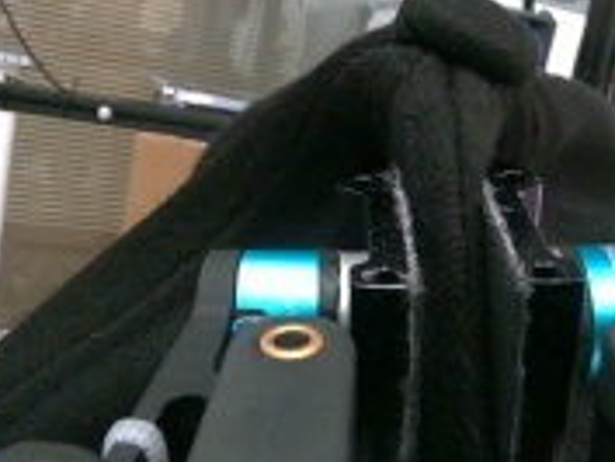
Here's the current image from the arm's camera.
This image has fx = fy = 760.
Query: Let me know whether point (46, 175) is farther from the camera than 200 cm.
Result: yes
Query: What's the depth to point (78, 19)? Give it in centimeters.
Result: Close to 271.4 cm.
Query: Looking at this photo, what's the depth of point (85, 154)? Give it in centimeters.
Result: The camera is 278.9 cm from point (85, 154).
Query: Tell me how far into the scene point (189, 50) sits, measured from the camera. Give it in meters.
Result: About 2.836 m from the camera.
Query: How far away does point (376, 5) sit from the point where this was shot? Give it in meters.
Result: Its depth is about 3.001 m.
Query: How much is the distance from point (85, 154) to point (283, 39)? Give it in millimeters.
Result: ~862 mm
